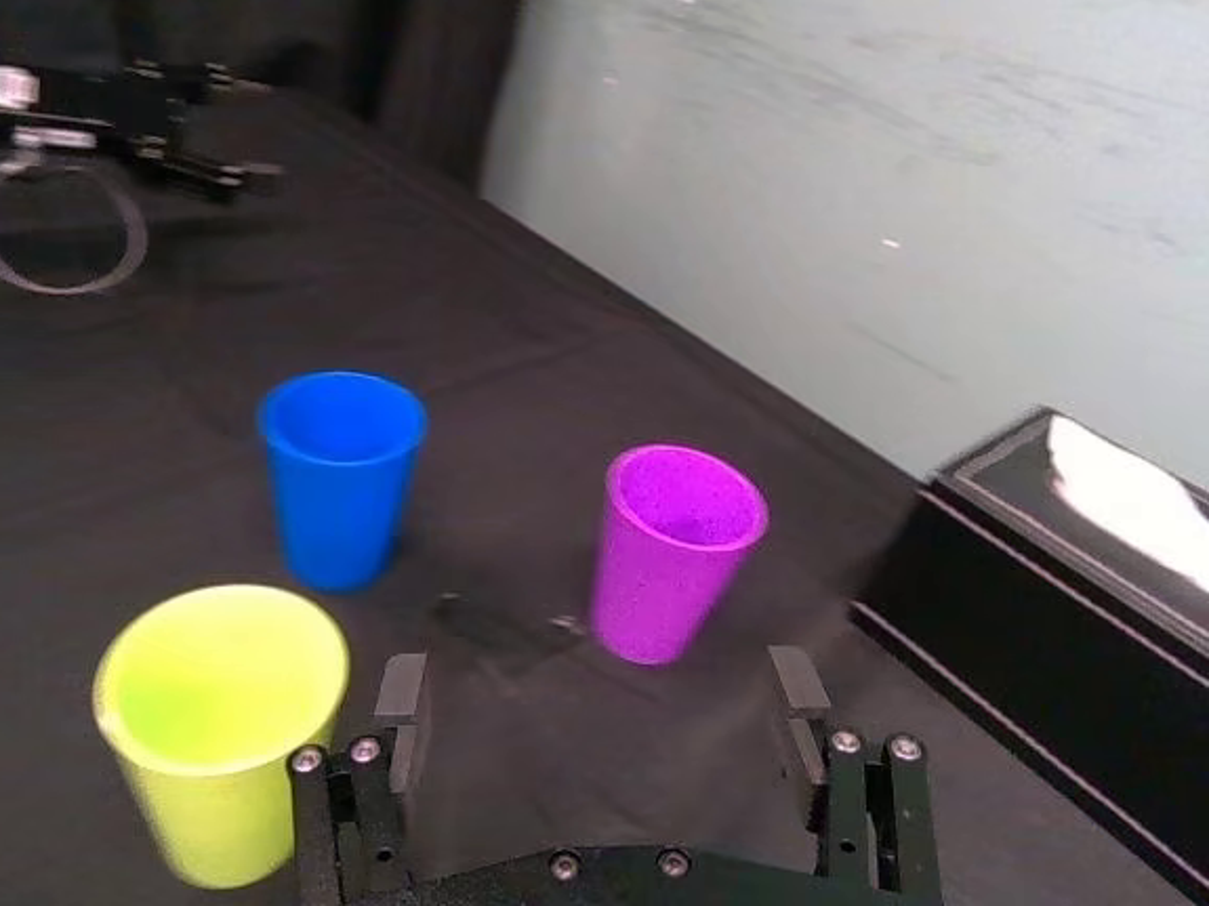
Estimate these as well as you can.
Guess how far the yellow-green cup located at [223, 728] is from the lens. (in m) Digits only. 0.274
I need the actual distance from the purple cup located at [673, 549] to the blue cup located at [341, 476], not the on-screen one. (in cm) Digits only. 12.9
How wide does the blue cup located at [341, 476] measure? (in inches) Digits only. 2.2
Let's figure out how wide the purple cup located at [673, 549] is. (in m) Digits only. 0.056
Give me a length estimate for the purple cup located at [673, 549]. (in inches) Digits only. 3.8
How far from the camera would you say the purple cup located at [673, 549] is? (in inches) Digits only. 12.4
